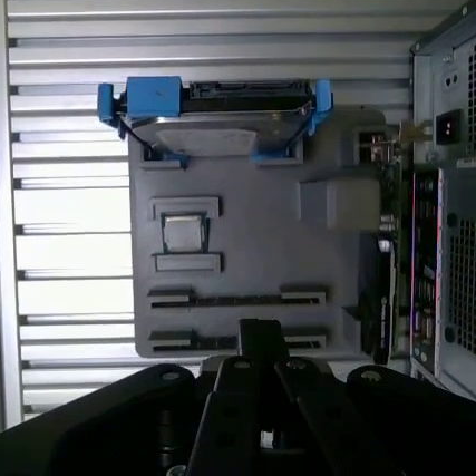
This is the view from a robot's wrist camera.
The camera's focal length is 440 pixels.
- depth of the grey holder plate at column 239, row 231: 370 mm.
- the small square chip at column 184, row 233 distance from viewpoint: 361 mm.
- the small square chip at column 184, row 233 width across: 35 mm.
